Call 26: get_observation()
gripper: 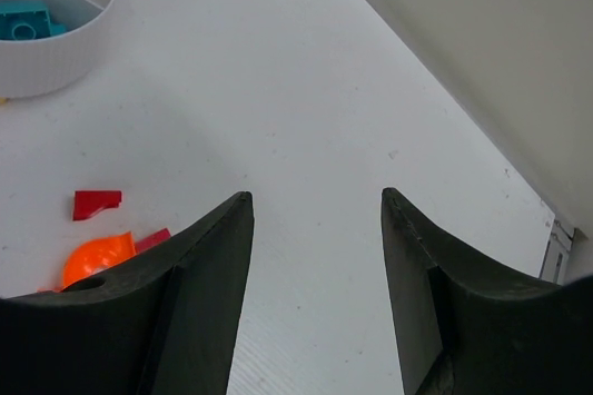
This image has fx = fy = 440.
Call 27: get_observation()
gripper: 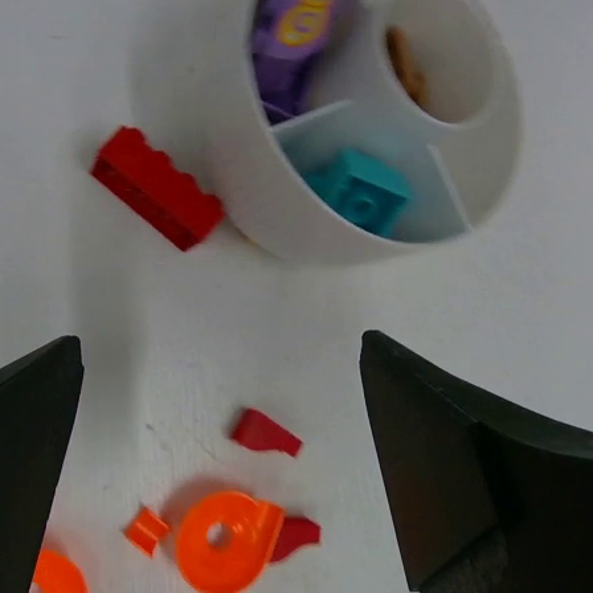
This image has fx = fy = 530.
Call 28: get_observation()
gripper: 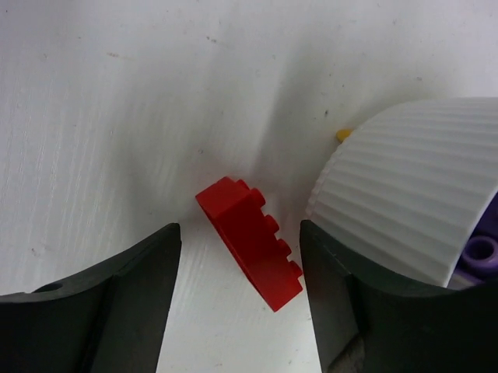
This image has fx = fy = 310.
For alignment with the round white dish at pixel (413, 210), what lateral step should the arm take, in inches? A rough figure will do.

2 inches right.

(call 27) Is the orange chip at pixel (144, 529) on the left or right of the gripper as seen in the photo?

Left.

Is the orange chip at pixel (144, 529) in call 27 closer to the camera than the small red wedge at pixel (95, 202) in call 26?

Yes.

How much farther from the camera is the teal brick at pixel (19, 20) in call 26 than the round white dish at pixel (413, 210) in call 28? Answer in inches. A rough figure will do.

7 inches.

